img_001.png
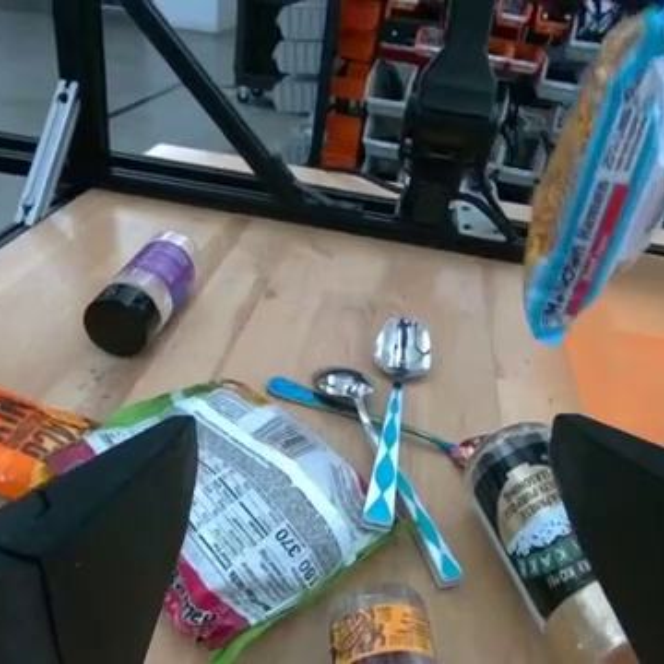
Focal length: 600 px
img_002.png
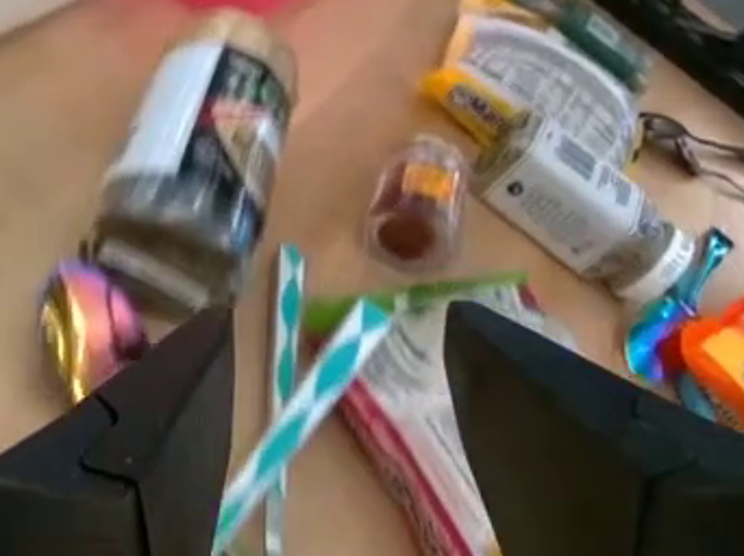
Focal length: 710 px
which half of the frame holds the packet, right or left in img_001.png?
Right.
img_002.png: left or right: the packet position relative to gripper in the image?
Right.
